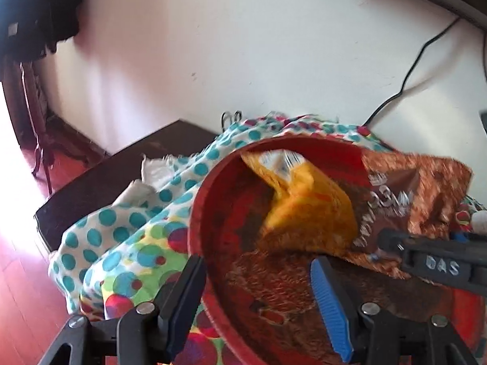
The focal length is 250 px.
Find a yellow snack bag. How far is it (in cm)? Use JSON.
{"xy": [311, 215], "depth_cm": 20.0}
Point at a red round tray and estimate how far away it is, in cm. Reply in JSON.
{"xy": [232, 202], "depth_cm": 25.2}
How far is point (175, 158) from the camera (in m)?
0.53
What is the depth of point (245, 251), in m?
0.21
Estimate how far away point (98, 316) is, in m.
0.23
